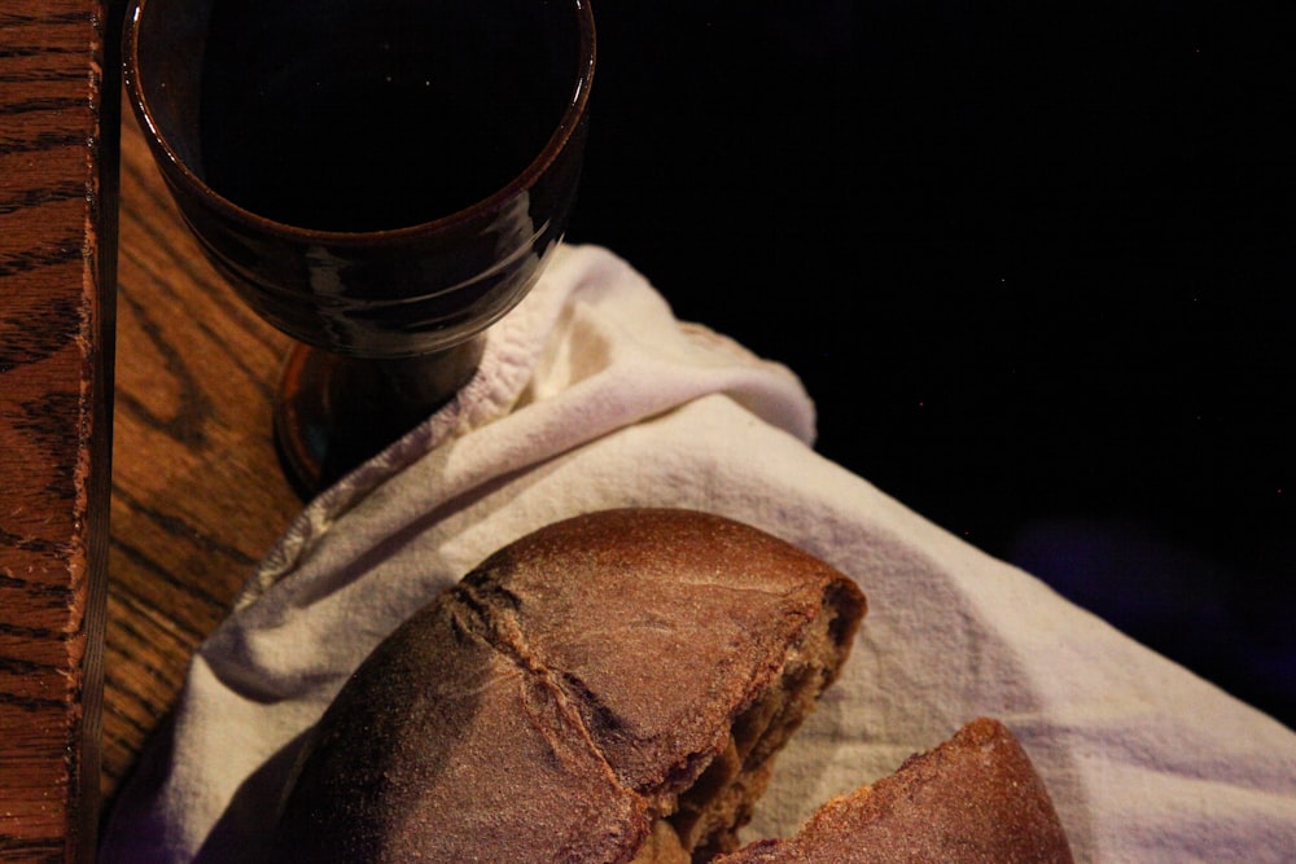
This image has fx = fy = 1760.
Prompt: Say the depth of the glass base at pixel 358,407. Tell me briefly.
Response: Approximately 42.2 cm.

